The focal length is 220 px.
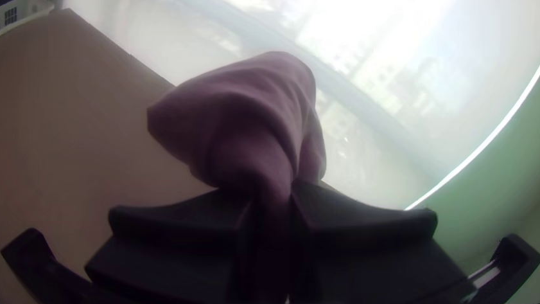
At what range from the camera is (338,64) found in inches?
19.96

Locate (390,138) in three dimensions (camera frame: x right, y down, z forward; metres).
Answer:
(0.359, -0.031, 0.588)

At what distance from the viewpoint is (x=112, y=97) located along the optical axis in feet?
1.245

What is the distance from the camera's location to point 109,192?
28.2 cm

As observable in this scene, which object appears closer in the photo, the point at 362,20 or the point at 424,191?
the point at 362,20

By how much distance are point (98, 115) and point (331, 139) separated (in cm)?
60.9

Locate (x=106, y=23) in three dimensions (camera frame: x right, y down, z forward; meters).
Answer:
(-0.654, -0.472, 0.576)

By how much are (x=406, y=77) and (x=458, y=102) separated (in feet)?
0.674

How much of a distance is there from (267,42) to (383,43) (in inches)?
11.74

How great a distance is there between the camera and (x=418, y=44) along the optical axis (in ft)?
1.348

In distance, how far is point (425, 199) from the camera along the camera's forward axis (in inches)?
26.65

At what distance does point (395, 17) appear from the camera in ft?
1.288

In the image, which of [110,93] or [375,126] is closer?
[110,93]

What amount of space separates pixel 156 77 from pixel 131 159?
25.7cm

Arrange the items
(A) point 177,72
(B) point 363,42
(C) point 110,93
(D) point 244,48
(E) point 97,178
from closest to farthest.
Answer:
(E) point 97,178 → (C) point 110,93 → (B) point 363,42 → (D) point 244,48 → (A) point 177,72

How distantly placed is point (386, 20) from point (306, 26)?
0.203m

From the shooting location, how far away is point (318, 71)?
20.99 inches

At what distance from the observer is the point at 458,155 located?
549mm

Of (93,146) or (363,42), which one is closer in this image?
(93,146)

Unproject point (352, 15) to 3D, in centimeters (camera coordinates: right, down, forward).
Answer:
(19.8, -31.9, 42.2)

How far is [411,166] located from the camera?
0.624 metres

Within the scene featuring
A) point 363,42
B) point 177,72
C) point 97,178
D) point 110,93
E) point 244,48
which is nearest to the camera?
point 97,178

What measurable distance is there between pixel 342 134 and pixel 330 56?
0.229 meters
